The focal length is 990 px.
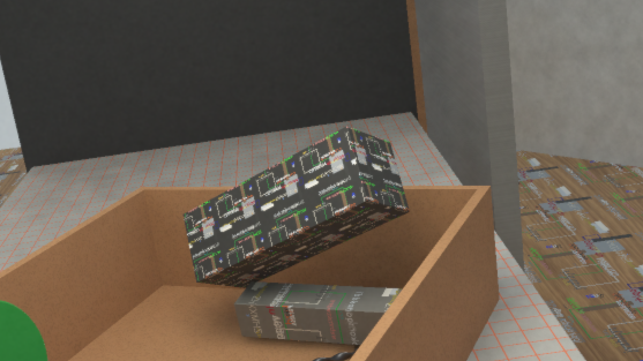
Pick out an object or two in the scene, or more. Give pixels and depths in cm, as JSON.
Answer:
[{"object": "box", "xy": [296, 209], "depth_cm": 87.9}]

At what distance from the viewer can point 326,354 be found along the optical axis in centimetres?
91.7

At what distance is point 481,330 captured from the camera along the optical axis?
3.044 feet

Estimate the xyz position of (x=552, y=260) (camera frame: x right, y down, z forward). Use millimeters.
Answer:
(654, 226, 2814)

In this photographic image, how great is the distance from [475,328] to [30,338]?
40.5 cm

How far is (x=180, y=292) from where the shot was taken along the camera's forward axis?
3.641 ft

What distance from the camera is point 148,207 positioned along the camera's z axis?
3.638 feet

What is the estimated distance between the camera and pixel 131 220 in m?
1.079

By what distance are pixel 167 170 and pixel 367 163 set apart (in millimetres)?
828

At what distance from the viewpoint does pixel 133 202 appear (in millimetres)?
1084

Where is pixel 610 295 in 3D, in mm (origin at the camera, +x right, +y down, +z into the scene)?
(740, 296, 2545)

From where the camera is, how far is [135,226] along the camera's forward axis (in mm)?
1087

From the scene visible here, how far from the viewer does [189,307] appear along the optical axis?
1.065m
